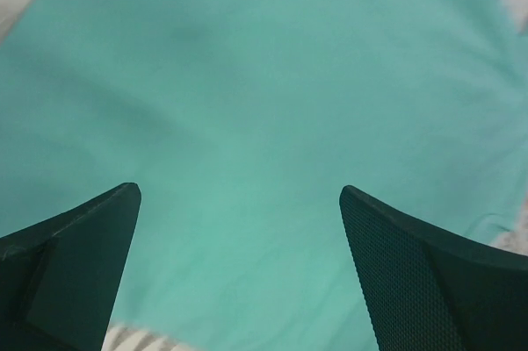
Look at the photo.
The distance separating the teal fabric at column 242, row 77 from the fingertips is 0.120m.
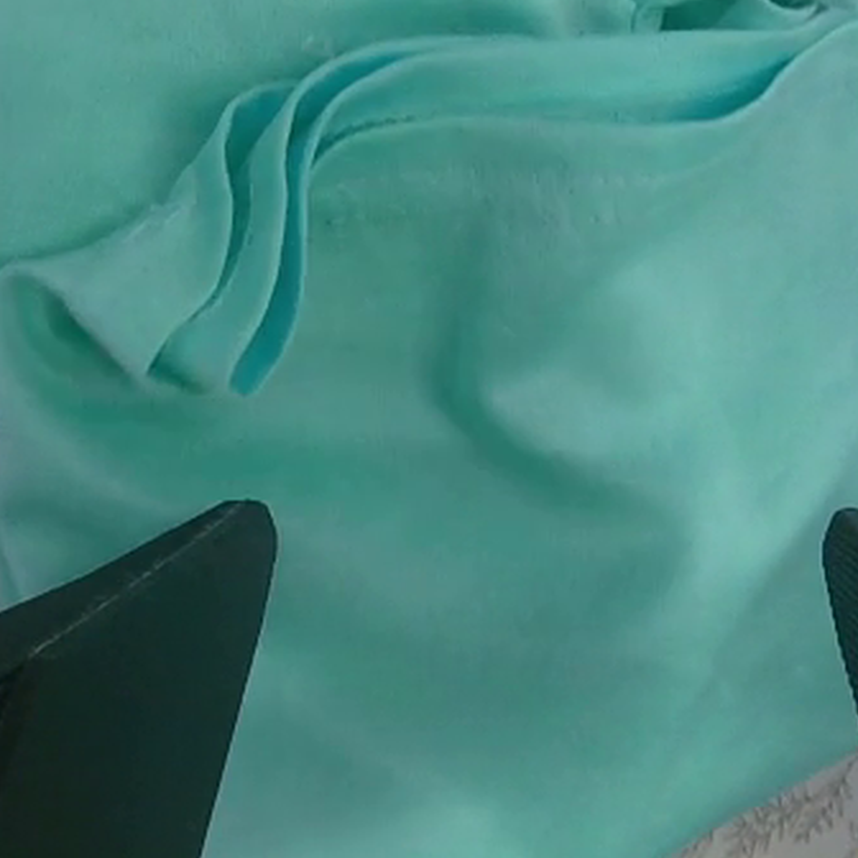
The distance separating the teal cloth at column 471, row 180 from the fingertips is 0.055m.
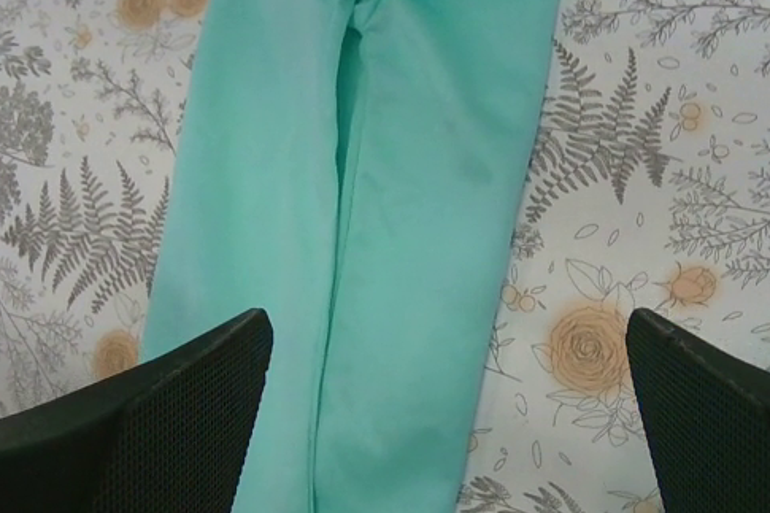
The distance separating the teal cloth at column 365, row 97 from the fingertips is 0.229m.
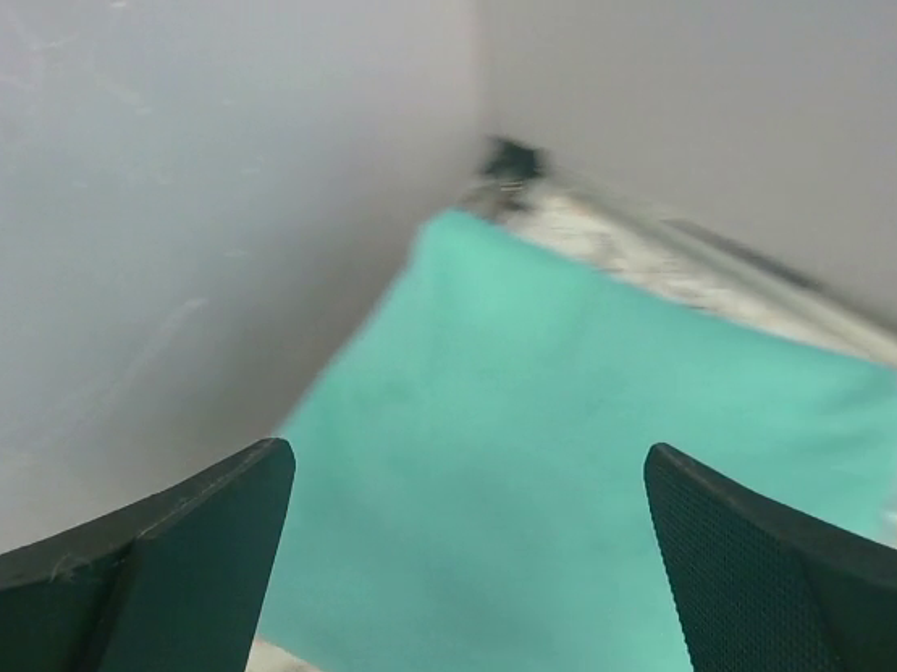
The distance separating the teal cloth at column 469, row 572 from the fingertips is 0.127m.
